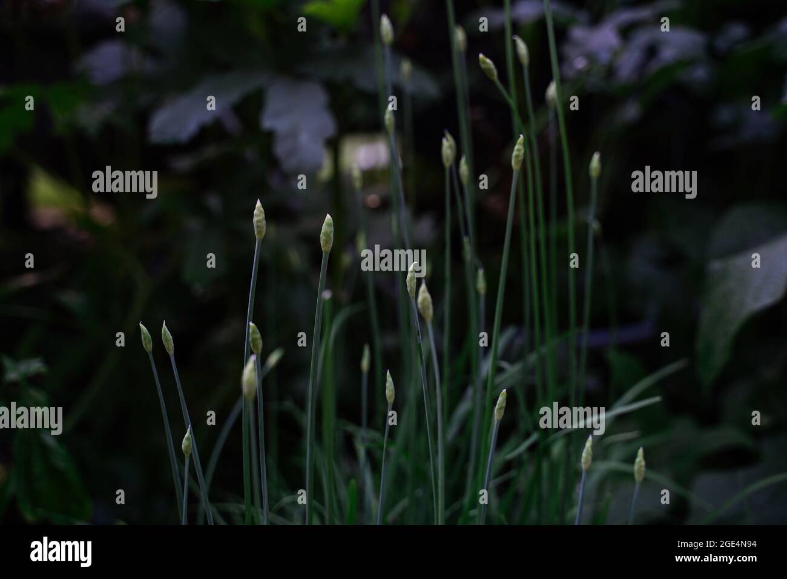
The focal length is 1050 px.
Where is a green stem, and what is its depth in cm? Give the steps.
Location: (313, 393)
Edges: (306, 523), (325, 251)
Apparent span = √((325 - 306)² + (523 - 251)²) = 273 px
Real span ≈ 13.5 cm
Depth = focal length × real span / apparent span = 1050 × 13.5 / 273 = 51.9 cm
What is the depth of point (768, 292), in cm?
73.6
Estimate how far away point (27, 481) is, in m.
0.70
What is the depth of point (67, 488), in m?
0.72
